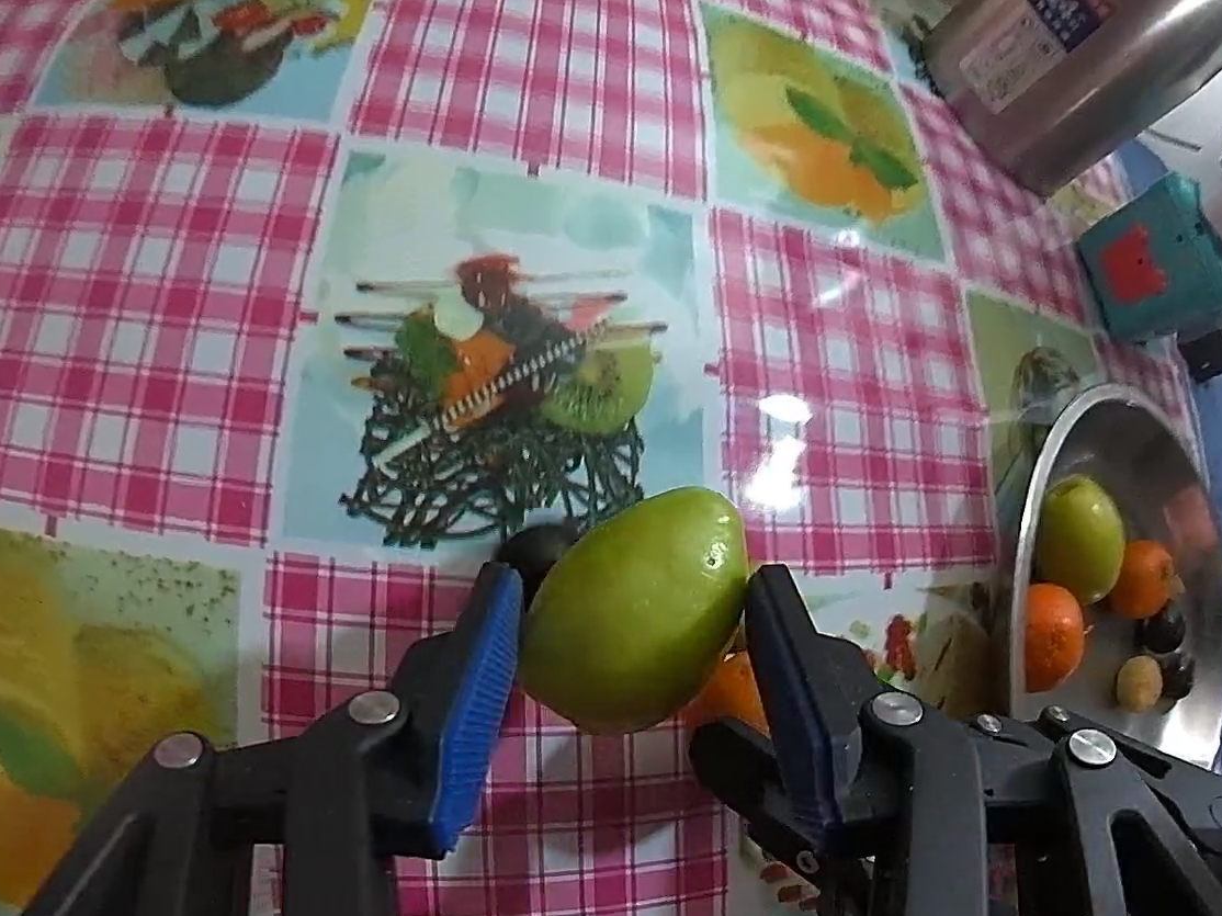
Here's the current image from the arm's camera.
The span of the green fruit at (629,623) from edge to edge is 1.4 inches.
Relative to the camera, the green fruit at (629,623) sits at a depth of 4.6 inches.
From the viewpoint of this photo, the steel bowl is 10.3 inches away.
